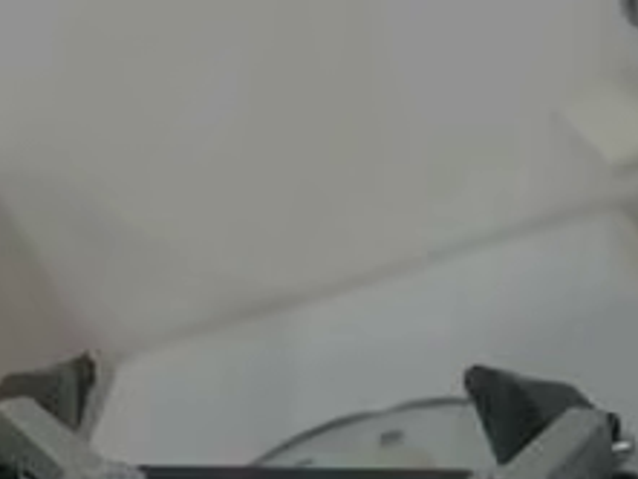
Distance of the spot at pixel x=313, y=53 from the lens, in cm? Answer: 68.6 centimeters.
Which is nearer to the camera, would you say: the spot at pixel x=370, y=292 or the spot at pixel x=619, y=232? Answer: The spot at pixel x=619, y=232.
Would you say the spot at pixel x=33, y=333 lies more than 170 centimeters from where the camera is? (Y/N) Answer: N.
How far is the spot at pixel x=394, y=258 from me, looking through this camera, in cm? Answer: 74.7 centimeters.
